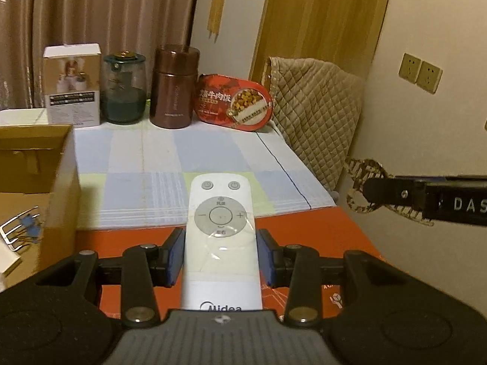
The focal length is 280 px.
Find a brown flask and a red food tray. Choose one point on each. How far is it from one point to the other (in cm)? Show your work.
Brown flask: at (175, 86), depth ≈ 63.5 cm
Red food tray: at (233, 103), depth ≈ 71.6 cm
Difference in the image plane ≈ 14.1 cm
Depth difference = 71.6 - 63.5 = 8.1 cm
Total distance = √(difference in the image plane² + depth difference²) = √(14.1² + 8.1²) = 16.3 cm
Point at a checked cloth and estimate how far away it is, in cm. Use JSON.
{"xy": [162, 161], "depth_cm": 56.4}
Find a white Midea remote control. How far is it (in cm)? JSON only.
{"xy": [220, 228], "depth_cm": 15.5}
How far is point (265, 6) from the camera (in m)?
0.701
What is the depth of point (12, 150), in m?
0.351
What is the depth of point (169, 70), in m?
0.614
